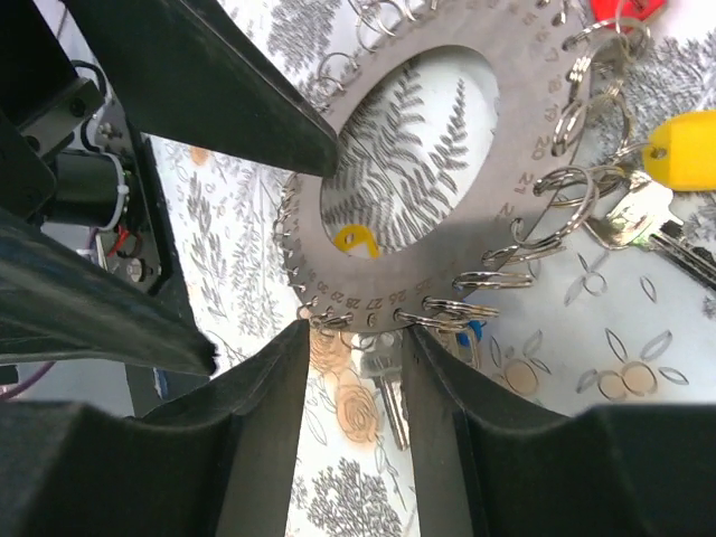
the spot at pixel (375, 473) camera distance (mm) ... 199
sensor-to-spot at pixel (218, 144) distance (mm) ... 133
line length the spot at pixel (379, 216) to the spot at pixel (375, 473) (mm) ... 117
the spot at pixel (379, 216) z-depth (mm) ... 201
